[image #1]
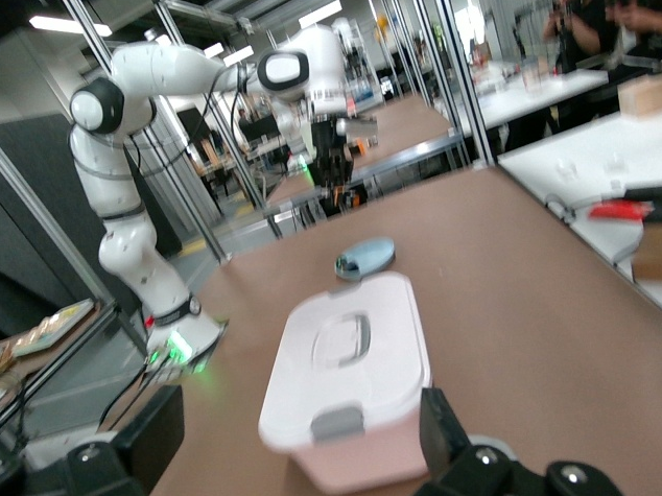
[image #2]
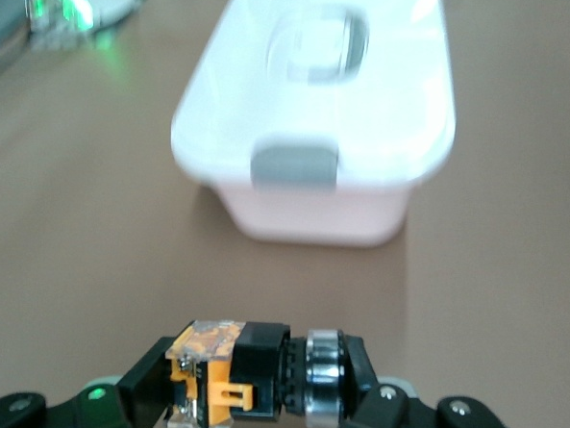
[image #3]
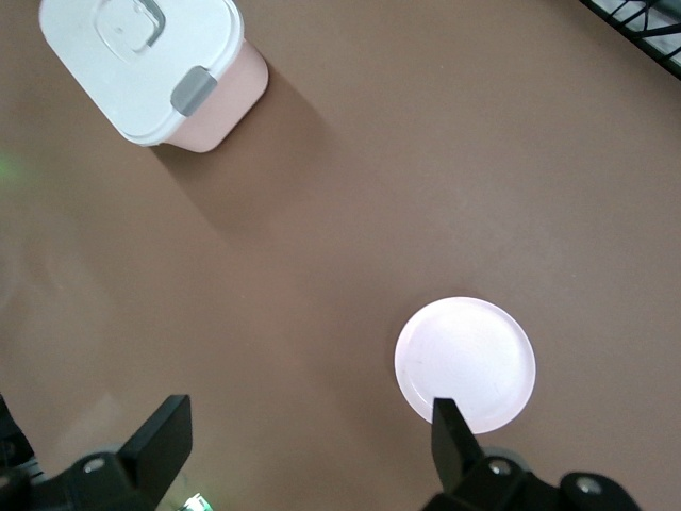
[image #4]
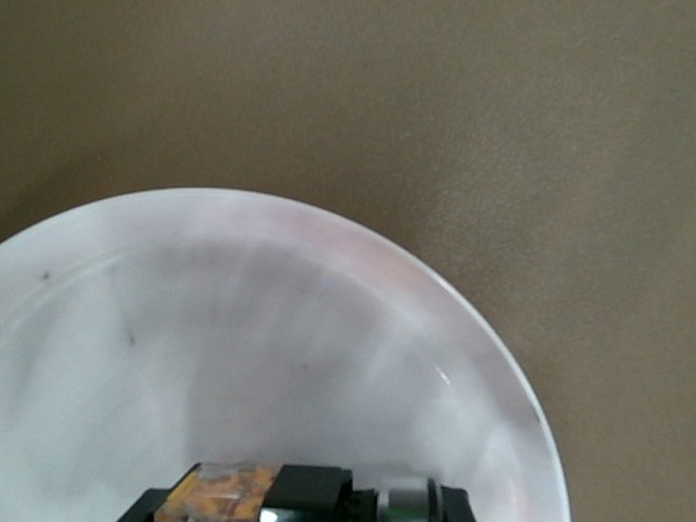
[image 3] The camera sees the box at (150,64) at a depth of five hundred seventy-nine millimetres.
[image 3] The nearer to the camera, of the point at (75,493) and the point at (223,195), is the point at (75,493).
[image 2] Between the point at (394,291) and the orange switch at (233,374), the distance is two hundred seventy-three millimetres.
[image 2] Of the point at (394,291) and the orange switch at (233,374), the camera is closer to the orange switch at (233,374).
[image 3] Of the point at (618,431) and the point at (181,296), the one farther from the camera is the point at (181,296).
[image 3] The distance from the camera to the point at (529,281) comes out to five hundred fifty-four millimetres.
